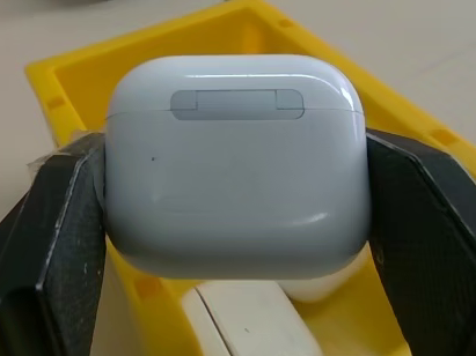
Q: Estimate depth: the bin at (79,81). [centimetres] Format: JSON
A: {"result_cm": 23.1}
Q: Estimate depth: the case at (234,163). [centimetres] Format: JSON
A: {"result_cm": 8.4}
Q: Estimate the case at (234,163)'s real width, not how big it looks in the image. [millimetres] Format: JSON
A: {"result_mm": 50}
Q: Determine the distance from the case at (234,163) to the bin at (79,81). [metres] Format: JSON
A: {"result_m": 0.161}
